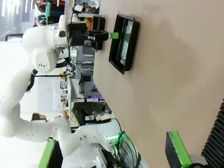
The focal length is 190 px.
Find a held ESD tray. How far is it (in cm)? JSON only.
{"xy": [133, 40], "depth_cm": 59.3}
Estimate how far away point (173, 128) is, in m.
0.429
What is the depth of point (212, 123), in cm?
32.0
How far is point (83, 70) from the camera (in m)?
2.757
